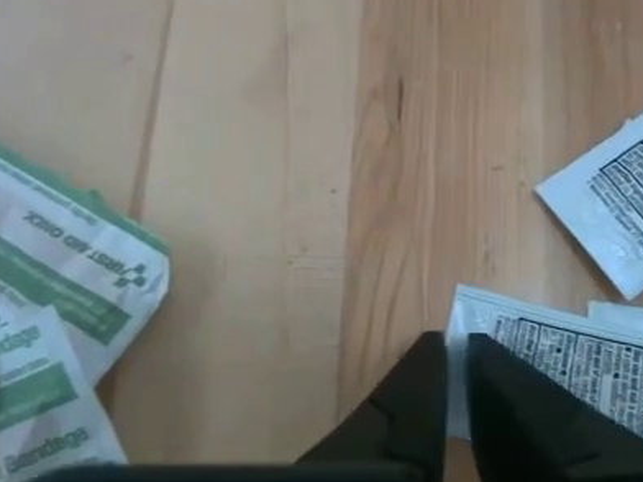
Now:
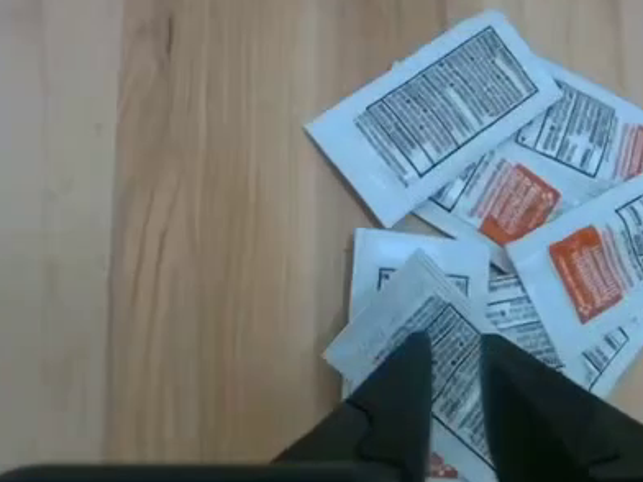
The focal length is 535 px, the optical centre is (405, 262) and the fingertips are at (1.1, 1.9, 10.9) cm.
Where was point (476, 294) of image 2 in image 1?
out of view
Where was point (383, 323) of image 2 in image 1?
[625, 408]
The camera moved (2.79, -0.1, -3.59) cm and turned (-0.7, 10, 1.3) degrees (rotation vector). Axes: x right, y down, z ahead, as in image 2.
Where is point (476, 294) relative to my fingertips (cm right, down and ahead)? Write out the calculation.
Same point in image 1: out of view, so can't triangulate
Estimated depth ≈ 13.4 cm
Right of the camera = (x - centre x) · depth / focal length = (476 - 405) · 13.4 / 535 = 1.8 cm
Down from the camera = (y - centre y) · depth / focal length = (294 - 262) · 13.4 / 535 = 0.8 cm
From the fingertips = (right, down, depth) - fingertips = (1.8, 0.8, 13.4) - (1.1, 1.9, 10.9) = (0.7, -1.1, 2.5) cm
If I closed now, would that point be between the fingertips? no
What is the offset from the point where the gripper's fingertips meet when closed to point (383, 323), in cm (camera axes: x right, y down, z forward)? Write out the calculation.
Same point in image 1: (625, 408)
Lens distortion: small
Without the rotation = (625, 408) rotated by (0.7, -10, -1.3) degrees = (525, 390)
Shift in x = 525 - 383 = 142 px
Pixels from centre = 525 - 405 = 120 px
Depth = (focal length · move right - pixels from centre · move ahead) / shift = (535 · 2.79 - 120 · (-3.59)) / 142 = (1492.65 - (-430.8)) / 142 = 1923.45 / 142 = 13.5 cm
Right of the camera = (x - centre x) · depth / focal length = (383 - 405) · 13.5 / 535 = -0.6 cm
Down from the camera = (y - centre y) · depth / focal length = (323 - 262) · 13.5 / 535 = 1.5 cm
From the fingertips = (right, down, depth) - fingertips = (-0.6, 1.5, 13.5) - (1.1, 1.9, 10.9) = (-1.7, -0.4, 2.6) cm
If I closed now, would that point be between the fingertips? no
